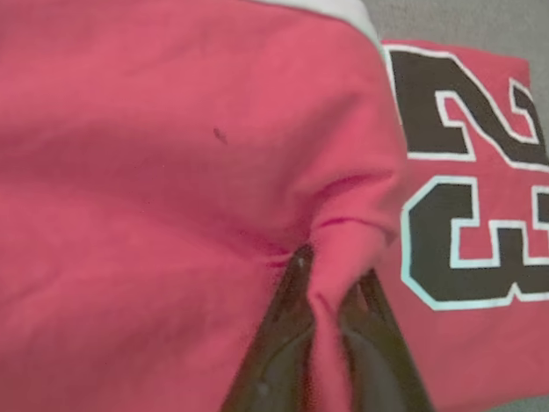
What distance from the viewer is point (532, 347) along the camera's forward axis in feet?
0.455

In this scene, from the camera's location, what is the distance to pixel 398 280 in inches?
5.02

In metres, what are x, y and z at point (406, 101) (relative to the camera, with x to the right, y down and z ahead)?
(0.045, -0.035, 0.144)

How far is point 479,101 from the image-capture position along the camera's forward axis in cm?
15.4

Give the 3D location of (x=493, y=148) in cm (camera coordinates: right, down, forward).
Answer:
(7.8, -2.1, 14.8)

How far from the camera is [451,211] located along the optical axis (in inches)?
5.36

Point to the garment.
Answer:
(68, 179)

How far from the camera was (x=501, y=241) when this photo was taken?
0.140 metres

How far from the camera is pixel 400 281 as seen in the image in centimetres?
12.8

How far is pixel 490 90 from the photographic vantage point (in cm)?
15.9

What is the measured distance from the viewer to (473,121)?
0.149 meters
